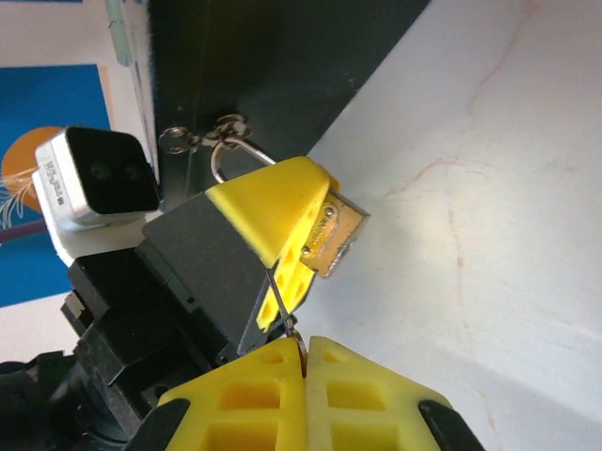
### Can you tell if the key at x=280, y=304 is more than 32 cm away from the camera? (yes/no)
no

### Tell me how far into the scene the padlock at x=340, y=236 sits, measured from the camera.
13.5 cm

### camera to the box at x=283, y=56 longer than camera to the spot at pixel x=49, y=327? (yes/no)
no

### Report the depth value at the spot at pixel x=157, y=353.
13.5 cm

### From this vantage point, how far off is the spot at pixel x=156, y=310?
14.3 cm

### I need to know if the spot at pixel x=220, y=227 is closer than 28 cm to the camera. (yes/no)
yes

